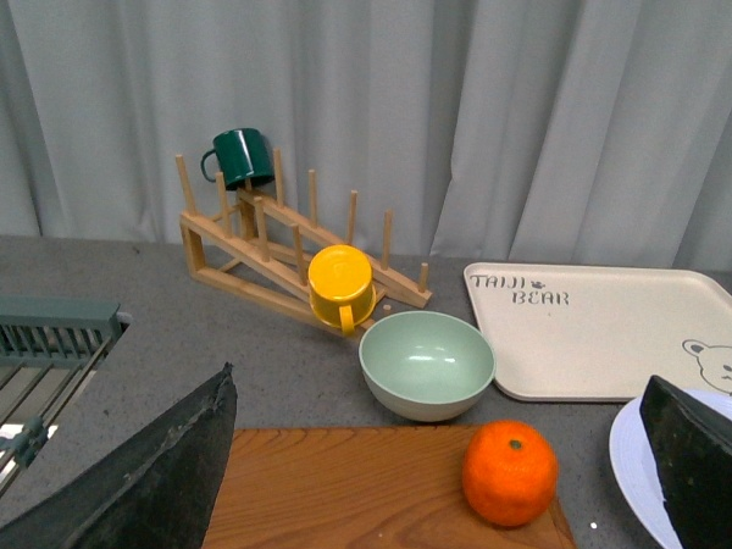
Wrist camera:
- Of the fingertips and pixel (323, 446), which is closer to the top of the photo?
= The fingertips
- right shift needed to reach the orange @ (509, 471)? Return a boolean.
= True
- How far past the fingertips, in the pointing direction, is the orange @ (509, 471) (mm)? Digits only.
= 164
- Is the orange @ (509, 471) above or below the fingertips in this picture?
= Below
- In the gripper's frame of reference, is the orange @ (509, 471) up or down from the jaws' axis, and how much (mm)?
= down 217
